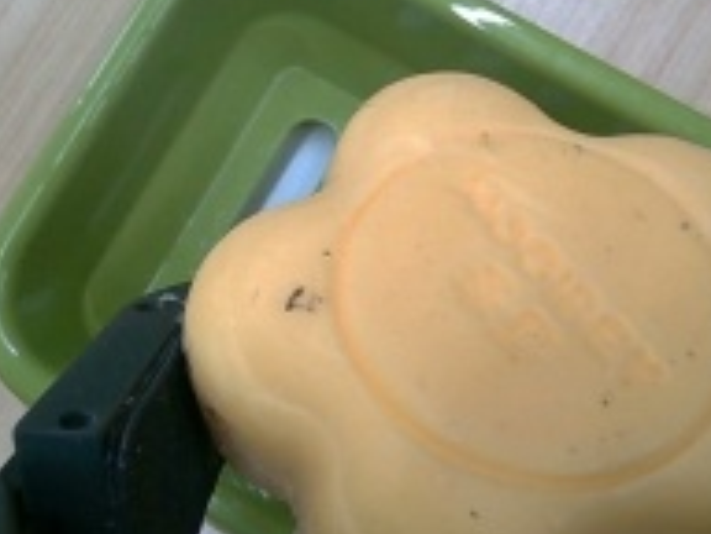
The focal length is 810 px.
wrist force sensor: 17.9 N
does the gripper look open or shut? can't tell, only one finger is clearly visible
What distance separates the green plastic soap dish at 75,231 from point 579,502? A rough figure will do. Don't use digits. Four inches.
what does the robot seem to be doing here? it seems to be moving a soap bar into or out of a dish.
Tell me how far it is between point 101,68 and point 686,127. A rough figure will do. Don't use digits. Four inches.
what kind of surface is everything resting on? a light, wood-look surface
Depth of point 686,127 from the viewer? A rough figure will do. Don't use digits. Five inches.
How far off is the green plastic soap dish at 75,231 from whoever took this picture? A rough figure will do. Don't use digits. Five inches.
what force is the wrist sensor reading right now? the wrist force sensor reads 17.9 N.
